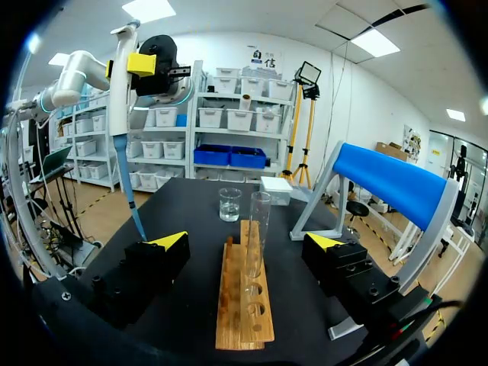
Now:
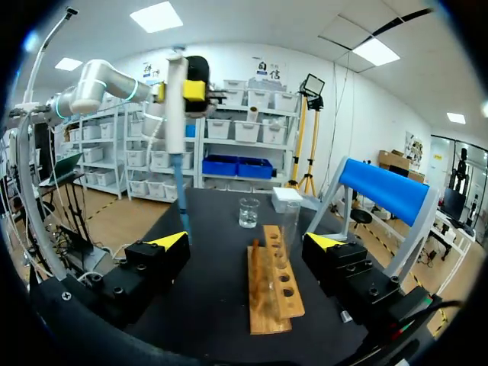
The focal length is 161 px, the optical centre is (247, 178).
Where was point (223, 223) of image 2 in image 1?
[202, 215]
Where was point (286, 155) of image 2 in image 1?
[280, 144]
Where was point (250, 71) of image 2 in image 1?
[245, 60]
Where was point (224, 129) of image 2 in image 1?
[216, 117]
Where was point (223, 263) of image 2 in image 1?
[195, 262]
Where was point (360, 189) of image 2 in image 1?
[357, 178]
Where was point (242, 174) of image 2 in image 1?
[234, 164]
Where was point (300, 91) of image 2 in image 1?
[295, 79]
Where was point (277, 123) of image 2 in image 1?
[271, 111]
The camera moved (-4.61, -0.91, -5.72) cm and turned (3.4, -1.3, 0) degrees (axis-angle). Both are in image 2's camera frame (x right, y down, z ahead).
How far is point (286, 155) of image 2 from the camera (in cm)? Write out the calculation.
Same point in image 1: (280, 144)
Lens distortion: small
Corrected for the turn = (280, 144) rotated by (-3.4, 1.3, 0) degrees = (283, 154)
Disparity in x = 283 - 286 = -3 px, too small to triangulate
Depth by eye ≈ 234.4 cm
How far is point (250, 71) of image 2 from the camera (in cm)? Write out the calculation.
Same point in image 1: (245, 60)
Lens distortion: too large to triangulate
Depth by eye ≈ 208.4 cm
